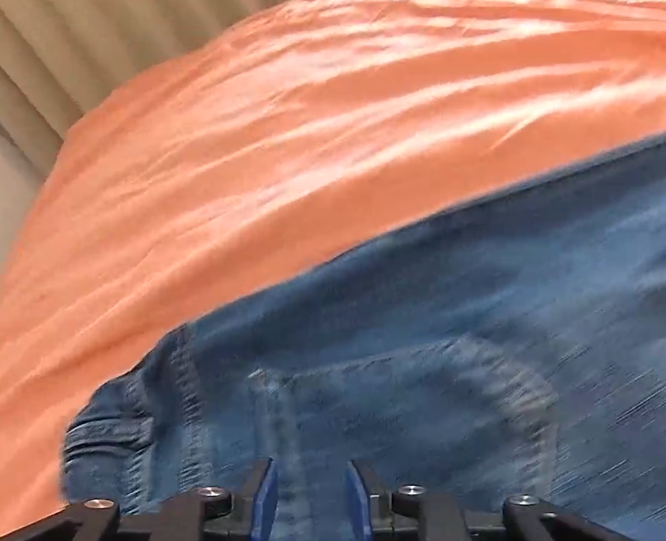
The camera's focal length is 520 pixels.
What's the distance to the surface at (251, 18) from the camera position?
991 millimetres
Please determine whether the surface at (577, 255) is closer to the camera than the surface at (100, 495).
nope
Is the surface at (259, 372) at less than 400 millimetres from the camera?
yep
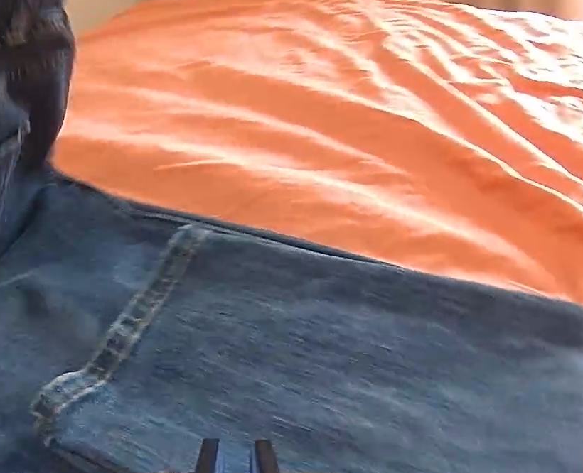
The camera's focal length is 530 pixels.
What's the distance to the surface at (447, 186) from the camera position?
415 millimetres
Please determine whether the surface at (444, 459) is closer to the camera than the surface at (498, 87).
yep
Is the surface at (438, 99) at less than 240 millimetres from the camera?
nope
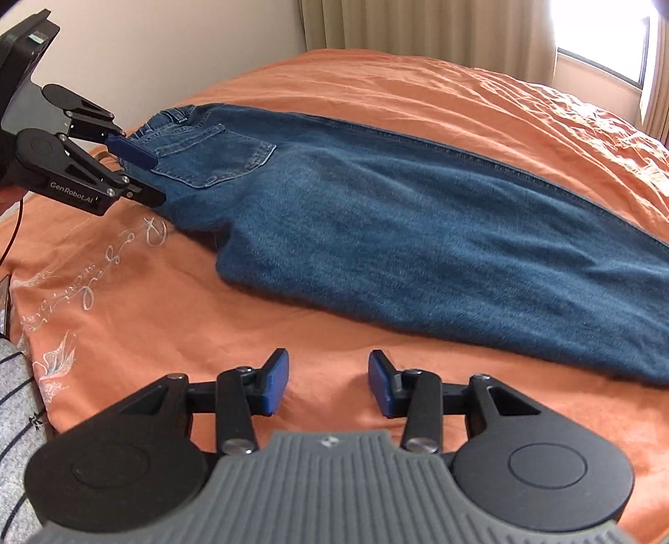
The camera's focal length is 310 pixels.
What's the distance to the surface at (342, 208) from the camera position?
248 millimetres
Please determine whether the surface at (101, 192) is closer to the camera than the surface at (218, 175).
yep
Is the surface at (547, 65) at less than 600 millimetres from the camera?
nope
